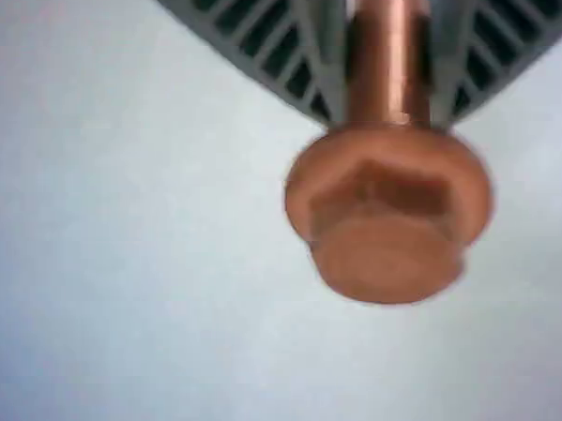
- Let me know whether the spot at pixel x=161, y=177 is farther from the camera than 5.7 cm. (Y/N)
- Y
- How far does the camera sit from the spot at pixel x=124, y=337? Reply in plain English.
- The spot at pixel x=124, y=337 sits 17.9 cm from the camera.
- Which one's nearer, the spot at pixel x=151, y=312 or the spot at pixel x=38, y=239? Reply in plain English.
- Of the spot at pixel x=151, y=312 and the spot at pixel x=38, y=239, the one in front from the camera's view is the spot at pixel x=38, y=239.
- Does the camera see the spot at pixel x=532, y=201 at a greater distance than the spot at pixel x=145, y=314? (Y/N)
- N
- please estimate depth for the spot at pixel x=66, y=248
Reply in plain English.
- Seen from the camera, the spot at pixel x=66, y=248 lies at a depth of 15.0 cm.
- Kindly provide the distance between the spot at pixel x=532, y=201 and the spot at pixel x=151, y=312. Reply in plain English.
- Straight-line distance, the spot at pixel x=532, y=201 to the spot at pixel x=151, y=312: 14.3 cm.
